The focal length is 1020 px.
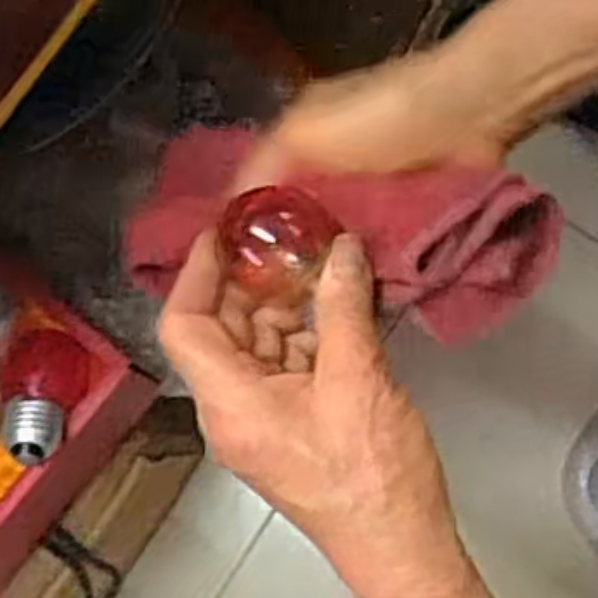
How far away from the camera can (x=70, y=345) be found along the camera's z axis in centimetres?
50.4

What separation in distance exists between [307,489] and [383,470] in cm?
2.6

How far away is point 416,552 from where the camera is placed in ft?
1.099

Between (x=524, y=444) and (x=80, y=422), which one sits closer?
(x=80, y=422)

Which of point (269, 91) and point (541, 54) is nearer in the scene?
point (541, 54)

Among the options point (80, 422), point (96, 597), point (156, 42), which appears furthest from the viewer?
point (156, 42)

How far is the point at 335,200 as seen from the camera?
0.371 m

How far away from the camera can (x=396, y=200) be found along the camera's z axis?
1.207 ft

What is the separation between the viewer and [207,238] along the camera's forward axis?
369mm

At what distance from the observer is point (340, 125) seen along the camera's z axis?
37.3cm

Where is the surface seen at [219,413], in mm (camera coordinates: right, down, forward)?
(-26, 38, 345)

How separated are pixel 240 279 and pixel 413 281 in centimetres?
6.4

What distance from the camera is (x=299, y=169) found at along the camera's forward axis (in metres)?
0.381

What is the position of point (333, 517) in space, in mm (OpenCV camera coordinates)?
(12, 71, 338)

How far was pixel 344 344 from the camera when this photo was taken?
34.8 centimetres

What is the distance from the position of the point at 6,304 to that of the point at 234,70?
366 millimetres

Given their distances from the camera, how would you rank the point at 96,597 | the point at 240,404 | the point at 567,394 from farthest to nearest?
the point at 567,394 > the point at 96,597 > the point at 240,404

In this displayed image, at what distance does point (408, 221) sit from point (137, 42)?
482mm

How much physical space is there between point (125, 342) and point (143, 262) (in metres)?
0.141

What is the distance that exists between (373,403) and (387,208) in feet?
0.237

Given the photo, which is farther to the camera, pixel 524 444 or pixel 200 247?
pixel 524 444

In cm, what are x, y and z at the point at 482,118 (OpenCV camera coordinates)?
(6.9, -6.7, 37.6)

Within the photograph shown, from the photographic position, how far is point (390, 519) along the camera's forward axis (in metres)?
0.333
